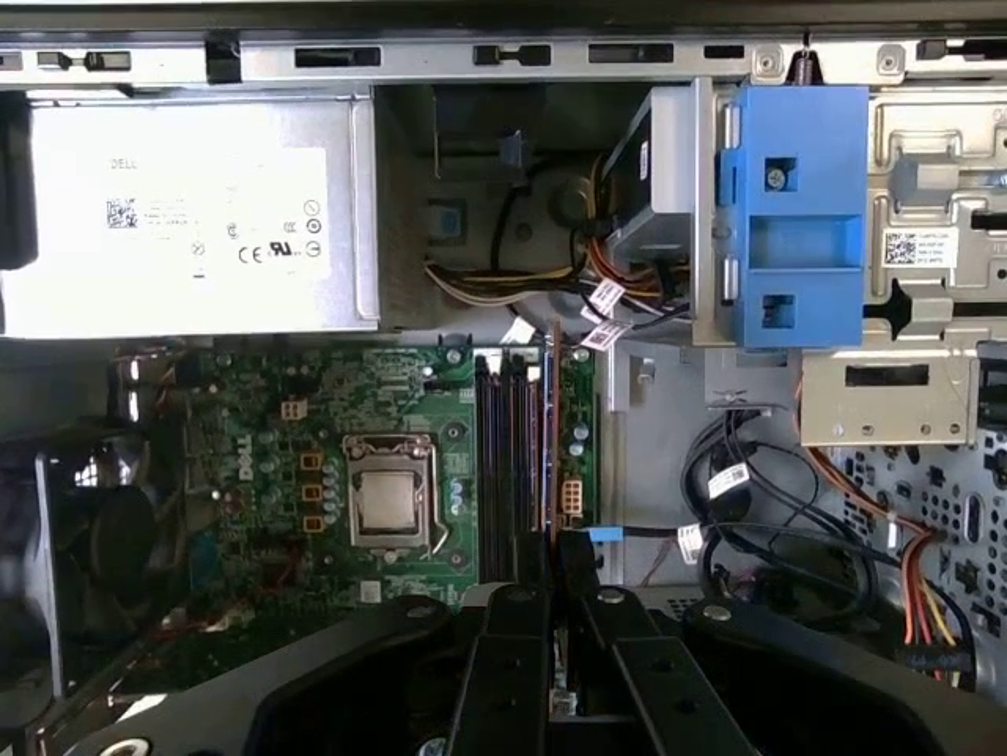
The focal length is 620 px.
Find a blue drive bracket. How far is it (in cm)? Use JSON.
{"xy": [795, 211], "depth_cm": 19.6}
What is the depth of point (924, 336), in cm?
20.8
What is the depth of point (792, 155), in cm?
19.4
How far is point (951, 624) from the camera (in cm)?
26.0
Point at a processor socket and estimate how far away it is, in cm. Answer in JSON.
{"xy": [390, 501], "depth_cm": 35.7}
